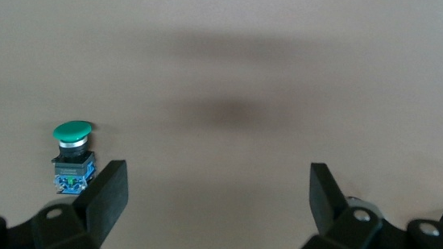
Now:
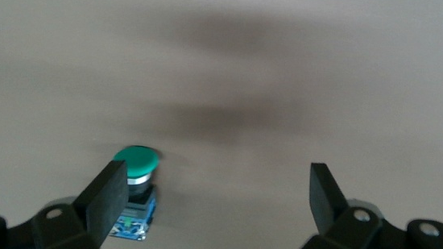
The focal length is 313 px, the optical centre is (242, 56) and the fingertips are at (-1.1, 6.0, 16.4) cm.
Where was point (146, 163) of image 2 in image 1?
[78, 131]
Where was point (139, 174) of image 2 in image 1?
[74, 139]
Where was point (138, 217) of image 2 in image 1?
[78, 175]
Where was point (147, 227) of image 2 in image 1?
[86, 184]
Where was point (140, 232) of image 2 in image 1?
[81, 188]
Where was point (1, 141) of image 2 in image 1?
out of view
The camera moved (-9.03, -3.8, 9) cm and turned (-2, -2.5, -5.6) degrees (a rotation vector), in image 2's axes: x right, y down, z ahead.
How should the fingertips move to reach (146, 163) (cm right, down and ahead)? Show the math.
Match in image 1: (78, 131)
Lens distortion: small
With the camera's turn undone = (78, 131) rotated by (2, 2.5, 5.6) degrees = (90, 103)
Shift in y = 103 - 163 = -60 px
Pixels from centre = 103 - 56 = 47 px
Depth = (focal length * move down - pixels from centre * move ahead) / shift = (313 * (-3.8) - 47 * 9) / (-60) = (-1189.4 - 423) / (-60) = -1612.4 / (-60) = 26.9 cm
Right of the camera = (x - centre x) * depth / focal length = (146 - 242) * 26.9 / 313 = -8.3 cm
Down from the camera = (y - centre y) * depth / focal length = (163 - 56) * 26.9 / 313 = 9.2 cm
From the fingertips = (right, down, depth) - fingertips = (-8.3, 9.2, 26.9) - (-1.1, 6.0, 16.4) = (-7.2, 3.2, 10.5) cm
Would the fingertips close on that exact spot? no
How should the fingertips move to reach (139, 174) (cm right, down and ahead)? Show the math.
Match in image 1: (74, 139)
Lens distortion: small
With the camera's turn undone = (74, 139) rotated by (2, 2.5, 5.6) degrees = (86, 110)
Shift in y = 110 - 174 = -64 px
Pixels from centre = 110 - 56 = 54 px
Depth = (focal length * move down - pixels from centre * move ahead) / shift = (313 * (-3.8) - 54 * 9) / (-64) = (-1189.4 - 486) / (-64) = -1675.4 / (-64) = 26.2 cm
Right of the camera = (x - centre x) * depth / focal length = (139 - 242) * 26.2 / 313 = -8.6 cm
Down from the camera = (y - centre y) * depth / focal length = (174 - 56) * 26.2 / 313 = 9.9 cm
From the fingertips = (right, down, depth) - fingertips = (-8.6, 9.9, 26.2) - (-1.1, 6.0, 16.4) = (-7.5, 3.9, 9.8) cm
Would the fingertips close on that exact spot? no
